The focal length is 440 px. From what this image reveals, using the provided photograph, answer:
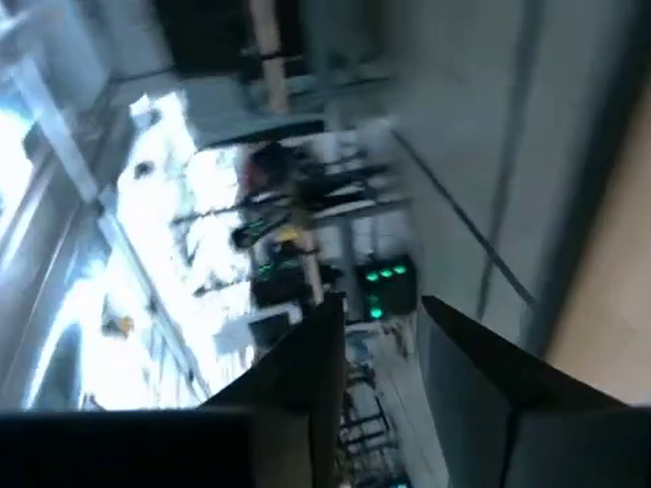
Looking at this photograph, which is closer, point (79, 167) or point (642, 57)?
point (642, 57)

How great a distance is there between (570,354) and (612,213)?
0.13 m

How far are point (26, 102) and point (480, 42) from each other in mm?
2400

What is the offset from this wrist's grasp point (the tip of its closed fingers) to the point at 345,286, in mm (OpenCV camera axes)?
(153, 337, 3563)

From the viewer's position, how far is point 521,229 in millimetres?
1894

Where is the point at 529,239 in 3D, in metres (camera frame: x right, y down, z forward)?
(0.880, -0.021, 1.854)

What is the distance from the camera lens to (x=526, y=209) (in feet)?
5.94

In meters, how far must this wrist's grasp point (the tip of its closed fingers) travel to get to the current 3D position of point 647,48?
0.20

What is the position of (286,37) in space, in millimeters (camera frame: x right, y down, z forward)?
(-237, -1283, 2724)

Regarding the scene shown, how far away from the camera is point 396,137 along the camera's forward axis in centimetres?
325.8

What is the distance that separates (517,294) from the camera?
2.06 metres

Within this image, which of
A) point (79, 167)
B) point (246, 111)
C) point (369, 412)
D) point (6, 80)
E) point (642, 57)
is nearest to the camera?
point (642, 57)

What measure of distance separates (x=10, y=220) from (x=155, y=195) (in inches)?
47.69

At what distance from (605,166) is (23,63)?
297.3 cm

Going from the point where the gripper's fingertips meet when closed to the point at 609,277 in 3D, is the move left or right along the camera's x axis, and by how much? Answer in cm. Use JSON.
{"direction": "right", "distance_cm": 16.6}

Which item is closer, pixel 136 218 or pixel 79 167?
pixel 79 167

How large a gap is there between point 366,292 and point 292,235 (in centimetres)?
77.0

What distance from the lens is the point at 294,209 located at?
11.542ft

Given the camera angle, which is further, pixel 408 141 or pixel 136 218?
pixel 136 218

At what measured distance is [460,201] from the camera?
2435mm

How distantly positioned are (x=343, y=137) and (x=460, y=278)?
188.1cm

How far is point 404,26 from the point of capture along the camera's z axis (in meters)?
2.62

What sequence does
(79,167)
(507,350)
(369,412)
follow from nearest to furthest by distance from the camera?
1. (507,350)
2. (79,167)
3. (369,412)

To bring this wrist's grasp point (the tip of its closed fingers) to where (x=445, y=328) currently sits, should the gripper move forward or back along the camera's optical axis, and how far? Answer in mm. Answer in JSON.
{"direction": "back", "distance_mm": 27}

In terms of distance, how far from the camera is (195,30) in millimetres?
2411

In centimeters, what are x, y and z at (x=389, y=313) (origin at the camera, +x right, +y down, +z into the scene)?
(56.0, 60.2, 378.7)

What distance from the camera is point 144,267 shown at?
11.941ft
